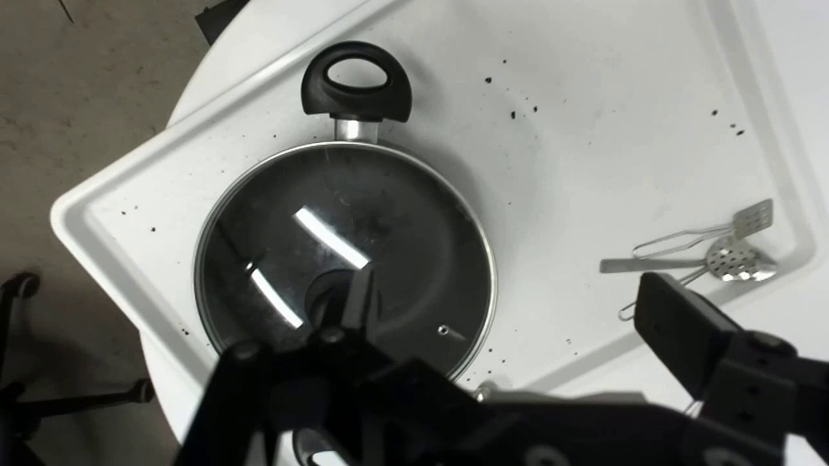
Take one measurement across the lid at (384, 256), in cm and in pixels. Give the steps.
Actual span ≈ 26.0 cm
Opposite edges: (202, 237), (493, 268)
Apparent span = √((493 - 202)² + (268 - 237)²) = 293 px
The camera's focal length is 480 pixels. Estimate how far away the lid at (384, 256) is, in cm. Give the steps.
Distance from the camera = focal length · actual span / apparent span = 480 · 26.0 / 293 = 42.6 cm
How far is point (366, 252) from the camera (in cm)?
46.8
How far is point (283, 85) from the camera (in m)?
0.457
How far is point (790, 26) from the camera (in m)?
0.454
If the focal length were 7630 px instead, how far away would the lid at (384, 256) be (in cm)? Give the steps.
Distance from the camera = focal length · actual span / apparent span = 7630 · 26.0 / 293 = 677.1 cm
